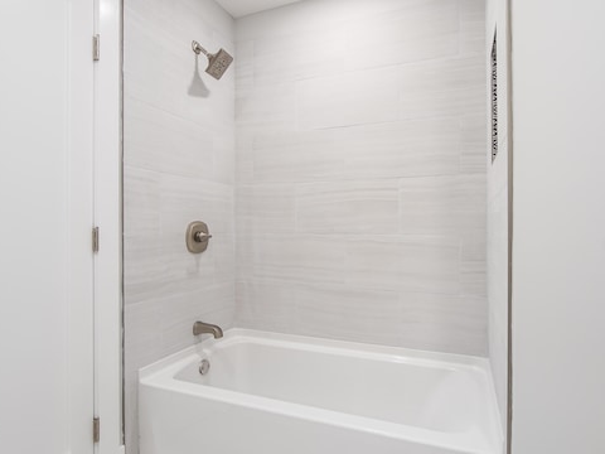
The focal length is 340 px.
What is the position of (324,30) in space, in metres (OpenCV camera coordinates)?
(0.12, -1.03, 1.79)

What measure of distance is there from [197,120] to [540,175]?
154 cm

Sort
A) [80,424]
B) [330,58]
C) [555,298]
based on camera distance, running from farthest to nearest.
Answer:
[330,58] > [80,424] > [555,298]

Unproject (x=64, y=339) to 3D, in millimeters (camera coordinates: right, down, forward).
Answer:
(-797, 381, 1203)

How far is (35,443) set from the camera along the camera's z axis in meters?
1.12

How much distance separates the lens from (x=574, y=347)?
64cm

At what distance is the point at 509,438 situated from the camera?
746 mm

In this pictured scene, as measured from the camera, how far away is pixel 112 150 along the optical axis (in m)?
1.33

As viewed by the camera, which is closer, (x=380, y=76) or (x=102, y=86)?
(x=102, y=86)

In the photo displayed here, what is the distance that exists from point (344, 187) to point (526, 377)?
3.95ft

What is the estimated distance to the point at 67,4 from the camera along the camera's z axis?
47.6 inches

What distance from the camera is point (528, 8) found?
2.22 ft

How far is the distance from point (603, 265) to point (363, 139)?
4.03 feet

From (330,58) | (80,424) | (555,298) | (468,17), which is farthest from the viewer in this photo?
(330,58)

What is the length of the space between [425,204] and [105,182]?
4.39 feet

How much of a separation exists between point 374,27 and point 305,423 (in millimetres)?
1762

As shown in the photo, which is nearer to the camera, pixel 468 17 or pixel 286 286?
pixel 468 17

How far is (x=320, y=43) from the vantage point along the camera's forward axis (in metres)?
1.80

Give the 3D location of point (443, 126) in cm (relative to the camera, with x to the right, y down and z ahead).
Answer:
(65, -46, 153)

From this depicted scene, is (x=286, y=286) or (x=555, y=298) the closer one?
(x=555, y=298)

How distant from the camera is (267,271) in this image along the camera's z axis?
6.40ft

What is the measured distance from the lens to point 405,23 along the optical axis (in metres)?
1.60

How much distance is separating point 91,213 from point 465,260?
1533mm
